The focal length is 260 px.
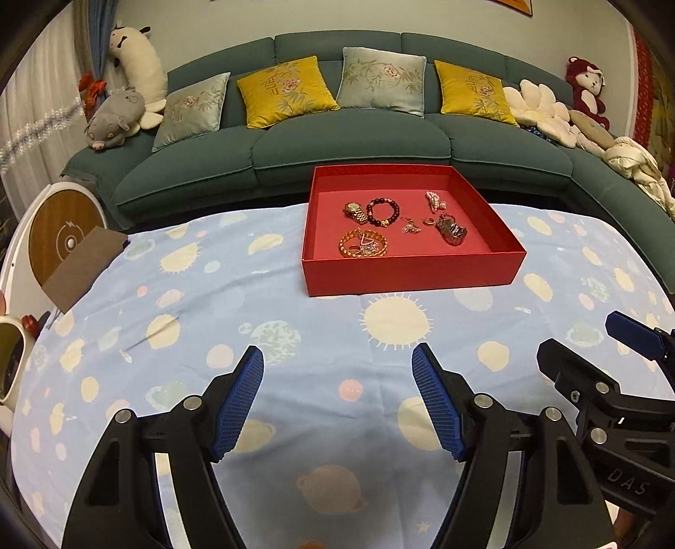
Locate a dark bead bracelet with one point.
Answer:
(383, 210)

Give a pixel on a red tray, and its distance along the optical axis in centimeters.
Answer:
[414, 270], 24.4 centimeters

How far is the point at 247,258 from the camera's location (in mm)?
318

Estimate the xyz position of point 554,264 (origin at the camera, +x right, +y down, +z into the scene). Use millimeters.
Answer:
(310, -28, 281)

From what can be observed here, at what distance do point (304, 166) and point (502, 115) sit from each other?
1016 millimetres

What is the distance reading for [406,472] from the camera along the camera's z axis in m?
0.148

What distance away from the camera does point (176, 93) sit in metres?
0.934

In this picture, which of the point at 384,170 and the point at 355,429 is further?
the point at 384,170

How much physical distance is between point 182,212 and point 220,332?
95.7 cm

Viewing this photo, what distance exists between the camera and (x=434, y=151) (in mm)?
783

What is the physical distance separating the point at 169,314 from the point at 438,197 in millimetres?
425

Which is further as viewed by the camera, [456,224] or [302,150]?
[302,150]

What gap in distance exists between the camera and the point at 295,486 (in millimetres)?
145

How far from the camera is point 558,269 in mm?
274

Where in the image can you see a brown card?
(85, 265)

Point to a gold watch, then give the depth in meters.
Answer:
(354, 210), 0.355 meters

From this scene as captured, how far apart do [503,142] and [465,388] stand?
1086mm

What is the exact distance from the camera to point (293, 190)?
898 mm

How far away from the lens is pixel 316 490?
14.3cm

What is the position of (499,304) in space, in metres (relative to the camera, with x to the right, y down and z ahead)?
(0.174, 0.022, 0.245)

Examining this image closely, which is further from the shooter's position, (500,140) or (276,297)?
(500,140)

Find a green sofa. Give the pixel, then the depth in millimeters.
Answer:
(349, 139), 780 millimeters

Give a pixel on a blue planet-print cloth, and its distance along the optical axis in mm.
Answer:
(295, 320), 251 mm
